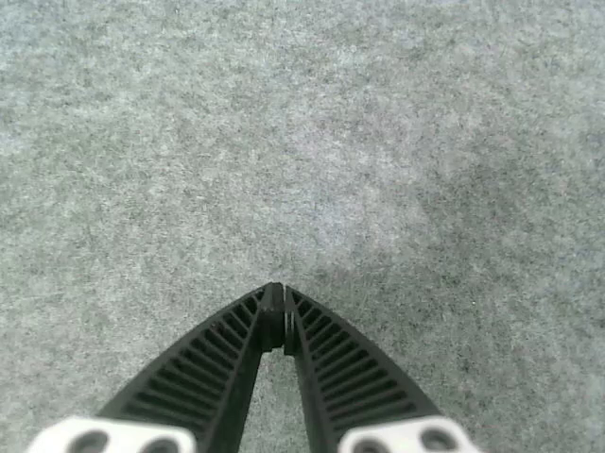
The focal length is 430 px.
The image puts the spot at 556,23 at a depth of 0.21 metres.
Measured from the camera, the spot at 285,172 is 0.17 metres away.
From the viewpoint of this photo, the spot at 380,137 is 0.18 metres away.
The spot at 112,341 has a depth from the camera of 0.15 metres.
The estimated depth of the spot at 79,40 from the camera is 0.19 metres.
